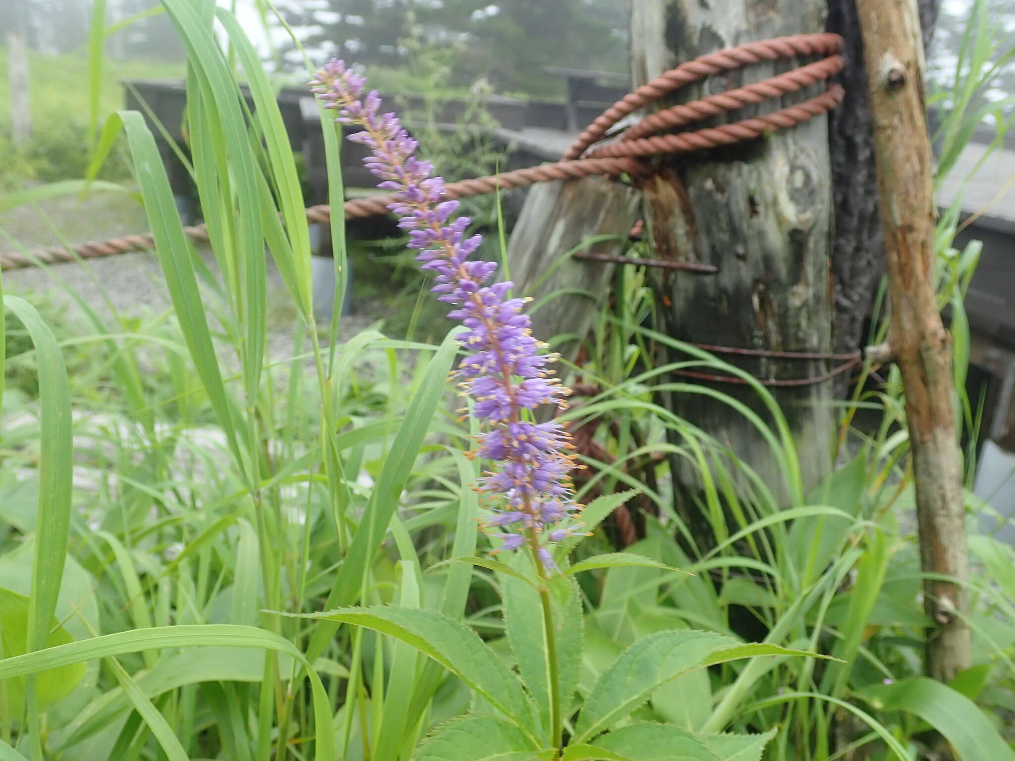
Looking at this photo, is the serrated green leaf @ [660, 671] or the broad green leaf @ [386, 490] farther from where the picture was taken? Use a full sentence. Of the serrated green leaf @ [660, 671] and the broad green leaf @ [386, 490], the one with the larger depth is the broad green leaf.
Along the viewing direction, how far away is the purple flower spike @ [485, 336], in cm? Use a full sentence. The z-distance from the camera to the purple flower spike @ [485, 336] is 28.2 cm.
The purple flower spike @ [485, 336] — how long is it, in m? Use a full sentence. Taking its longest dimension, the purple flower spike @ [485, 336] measures about 0.183 m.
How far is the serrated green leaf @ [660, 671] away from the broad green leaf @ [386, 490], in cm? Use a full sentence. Taking depth into account, the serrated green leaf @ [660, 671] and the broad green leaf @ [386, 490] are 13.2 cm apart.
